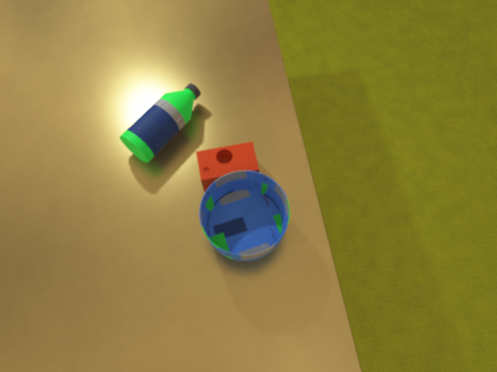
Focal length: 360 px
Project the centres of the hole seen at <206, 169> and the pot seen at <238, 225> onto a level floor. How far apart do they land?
10.6 cm
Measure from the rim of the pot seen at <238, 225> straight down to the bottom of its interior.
6.3 cm
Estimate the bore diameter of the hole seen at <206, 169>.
1.1 cm
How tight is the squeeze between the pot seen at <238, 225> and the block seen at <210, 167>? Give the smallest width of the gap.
0.6 cm
